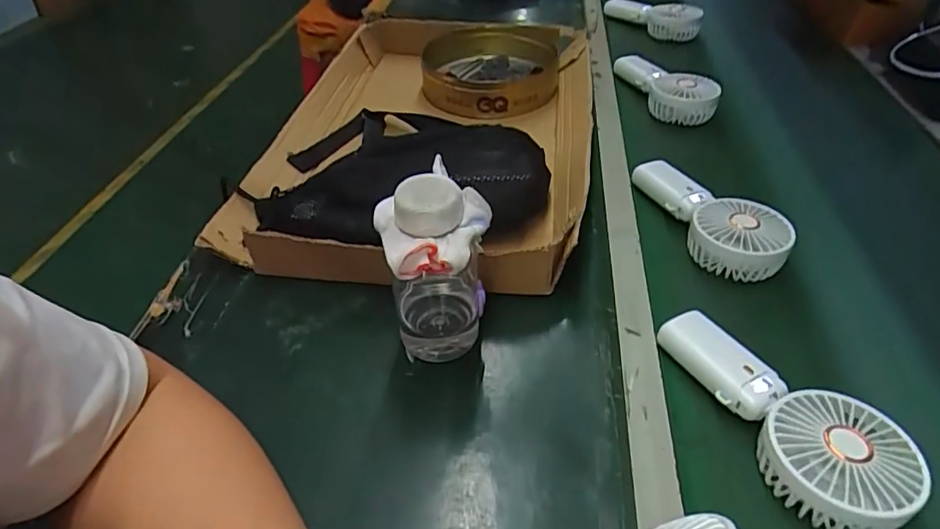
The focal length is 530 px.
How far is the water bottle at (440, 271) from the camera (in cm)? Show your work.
Edges: (421, 173), (465, 354)
True size: about 13.6 cm
Size in pixels = sqrt((465 - 421)^2 + (354 - 173)^2) = 186 px
Depth = focal length * true size / size in pixels = 530 * 13.6 / 186 = 38.8 cm
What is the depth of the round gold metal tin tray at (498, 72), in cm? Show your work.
Edges: (421, 69), (558, 69)
True size: about 20.2 cm
Size in pixels = 558 - 421 = 137 px
Depth = focal length * true size / size in pixels = 530 * 20.2 / 137 = 78.1 cm
